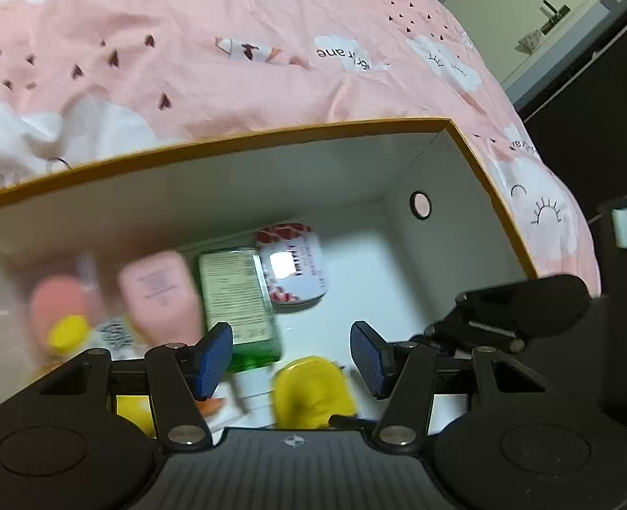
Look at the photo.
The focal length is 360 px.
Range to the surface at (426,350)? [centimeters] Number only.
10.1
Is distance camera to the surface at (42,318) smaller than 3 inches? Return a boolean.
False
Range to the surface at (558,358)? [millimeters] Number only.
128
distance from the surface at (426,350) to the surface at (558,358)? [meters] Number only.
0.083
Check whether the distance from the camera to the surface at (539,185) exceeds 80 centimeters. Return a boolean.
False
